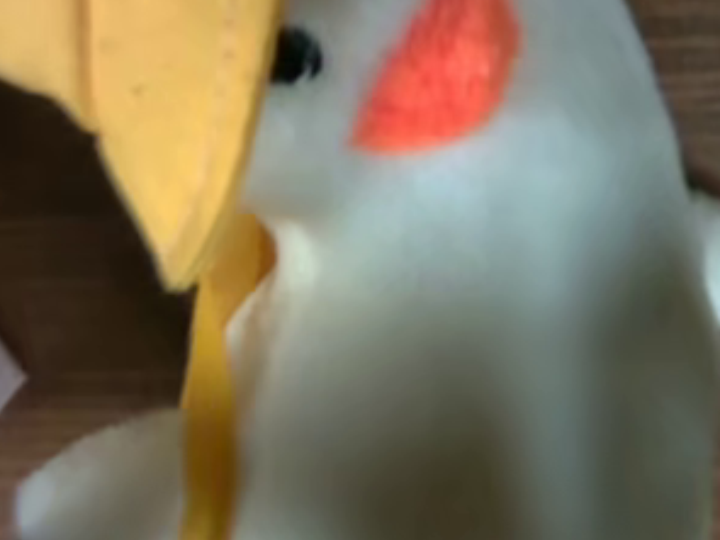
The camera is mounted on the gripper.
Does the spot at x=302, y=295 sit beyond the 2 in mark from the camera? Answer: yes
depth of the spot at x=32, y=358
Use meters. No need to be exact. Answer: about 0.17 m
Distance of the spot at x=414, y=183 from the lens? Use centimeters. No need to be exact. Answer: about 7 cm
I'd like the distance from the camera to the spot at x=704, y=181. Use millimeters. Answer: about 110 mm
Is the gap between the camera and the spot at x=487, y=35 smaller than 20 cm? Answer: yes
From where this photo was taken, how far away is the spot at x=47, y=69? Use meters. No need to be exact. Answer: about 0.07 m
